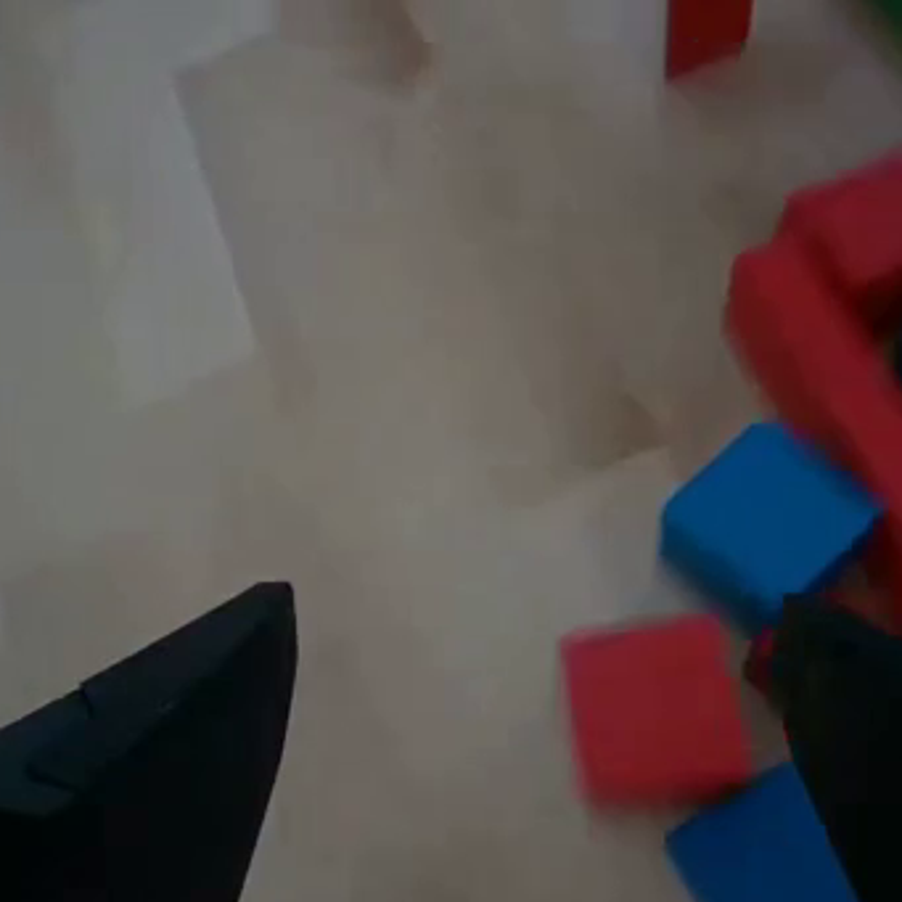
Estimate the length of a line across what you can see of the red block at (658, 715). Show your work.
Real span ≈ 3.1 cm
Edge pixels: (571, 731), (743, 700)
Apparent span = √((743 − 571)² + (731 − 700)²) = 175 px
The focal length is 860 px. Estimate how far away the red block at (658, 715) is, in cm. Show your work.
Distance from the camera = focal length × real span / apparent span = 860 × 3.1 / 175 = 15.2 cm
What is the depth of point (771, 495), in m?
0.169
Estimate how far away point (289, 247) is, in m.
0.261
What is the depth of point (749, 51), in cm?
26.1
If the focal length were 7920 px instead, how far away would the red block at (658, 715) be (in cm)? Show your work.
Distance from the camera = focal length × real span / apparent span = 7920 × 3.1 / 175 = 140.3 cm
